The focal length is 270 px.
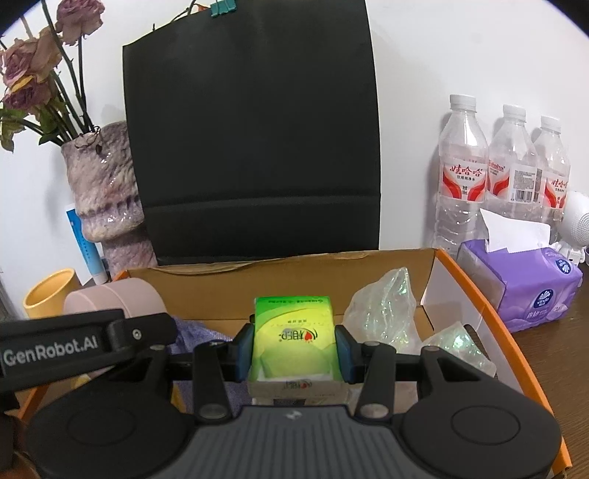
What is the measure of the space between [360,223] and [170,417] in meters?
0.215

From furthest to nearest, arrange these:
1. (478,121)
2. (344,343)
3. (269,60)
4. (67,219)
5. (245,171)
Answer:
(67,219), (478,121), (245,171), (269,60), (344,343)

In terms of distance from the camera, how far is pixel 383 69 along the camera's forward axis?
0.832ft

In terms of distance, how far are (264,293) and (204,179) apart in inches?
4.93

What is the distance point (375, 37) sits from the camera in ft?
0.761

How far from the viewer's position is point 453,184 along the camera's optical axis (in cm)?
26.2

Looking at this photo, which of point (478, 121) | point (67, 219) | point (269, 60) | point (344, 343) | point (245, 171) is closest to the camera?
point (344, 343)

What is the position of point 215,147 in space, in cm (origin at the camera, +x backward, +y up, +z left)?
(-22.5, 10.7, 7.2)

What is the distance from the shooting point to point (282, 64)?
177mm

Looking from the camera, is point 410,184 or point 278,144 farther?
point 410,184

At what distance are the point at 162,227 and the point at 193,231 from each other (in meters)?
0.043

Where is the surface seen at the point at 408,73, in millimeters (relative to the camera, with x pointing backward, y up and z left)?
(-249, 233, -137)

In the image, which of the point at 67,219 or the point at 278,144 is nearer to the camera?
the point at 278,144

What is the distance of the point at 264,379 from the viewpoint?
0.373ft

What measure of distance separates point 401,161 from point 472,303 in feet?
0.689

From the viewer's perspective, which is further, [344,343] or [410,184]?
[410,184]

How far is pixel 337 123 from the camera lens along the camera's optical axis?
0.195m

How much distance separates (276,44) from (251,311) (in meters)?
0.256

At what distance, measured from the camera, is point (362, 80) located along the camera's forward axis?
0.172 m

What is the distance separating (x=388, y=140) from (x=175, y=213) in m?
0.266

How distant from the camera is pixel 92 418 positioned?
43mm

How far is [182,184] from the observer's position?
0.820 feet

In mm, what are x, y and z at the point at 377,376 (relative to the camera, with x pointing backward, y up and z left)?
(-74, -32, -24)
